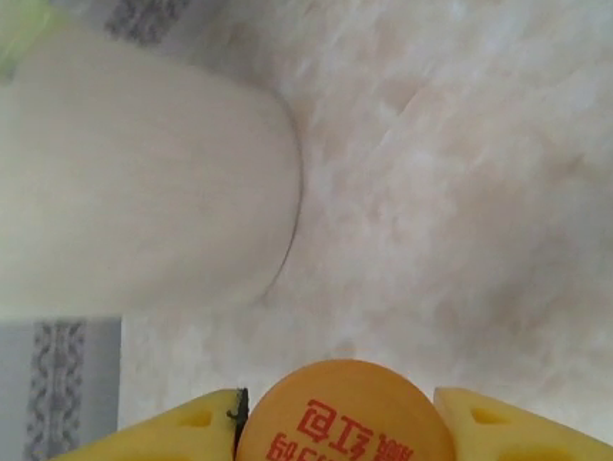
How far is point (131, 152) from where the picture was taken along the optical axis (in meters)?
0.392

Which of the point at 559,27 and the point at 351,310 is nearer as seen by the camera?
the point at 559,27

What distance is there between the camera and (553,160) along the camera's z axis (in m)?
0.288

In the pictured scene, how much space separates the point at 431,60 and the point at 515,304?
173 millimetres

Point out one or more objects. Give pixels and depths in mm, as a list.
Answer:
- orange cap (342, 457): 78 mm

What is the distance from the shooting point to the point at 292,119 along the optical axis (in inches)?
19.95

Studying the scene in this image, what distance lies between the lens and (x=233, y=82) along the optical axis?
500 mm

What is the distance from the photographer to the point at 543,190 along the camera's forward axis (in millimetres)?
291

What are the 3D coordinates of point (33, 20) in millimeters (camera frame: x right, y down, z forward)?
(-178, -137, 369)

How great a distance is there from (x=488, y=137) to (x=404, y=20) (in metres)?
0.126

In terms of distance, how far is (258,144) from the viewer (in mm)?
462

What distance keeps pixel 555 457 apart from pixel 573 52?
0.270 metres

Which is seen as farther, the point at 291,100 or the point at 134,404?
the point at 134,404

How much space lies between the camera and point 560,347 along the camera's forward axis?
275mm

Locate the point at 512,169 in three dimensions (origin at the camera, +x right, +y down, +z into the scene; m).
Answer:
(0.116, -0.035, 0.309)

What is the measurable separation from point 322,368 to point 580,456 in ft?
0.122

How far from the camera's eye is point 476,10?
1.120 ft
